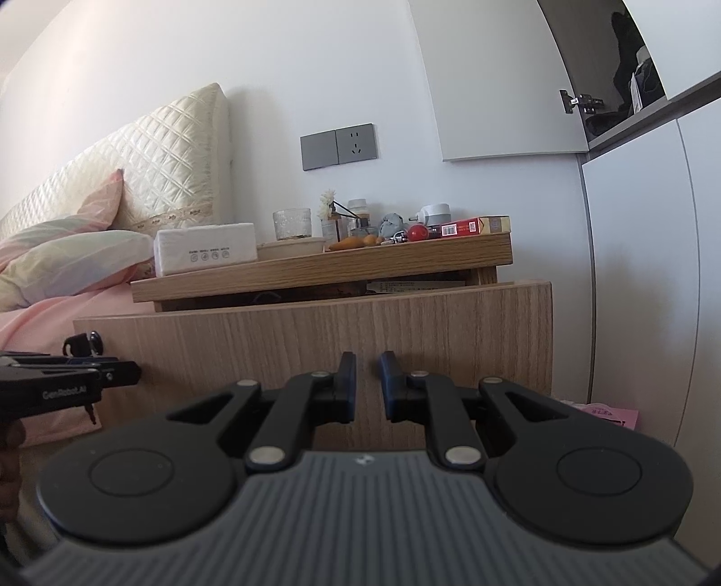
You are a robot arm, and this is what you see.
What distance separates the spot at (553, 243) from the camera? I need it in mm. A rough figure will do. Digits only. 661
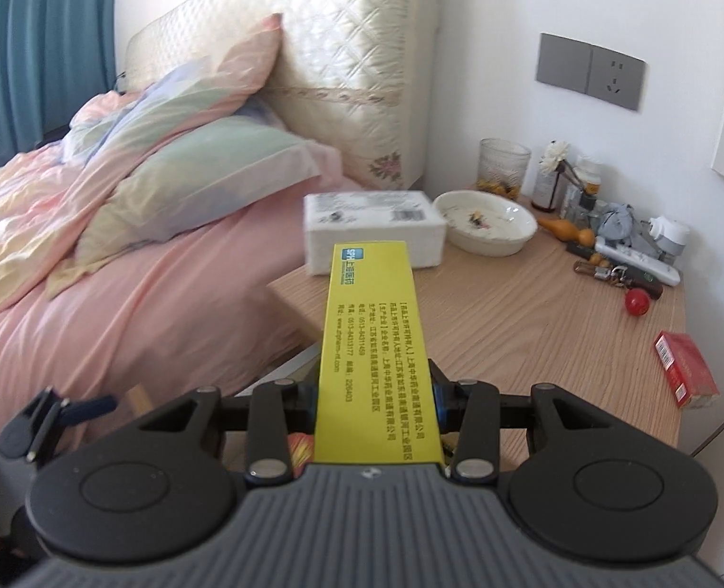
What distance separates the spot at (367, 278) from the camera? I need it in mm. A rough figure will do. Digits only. 146
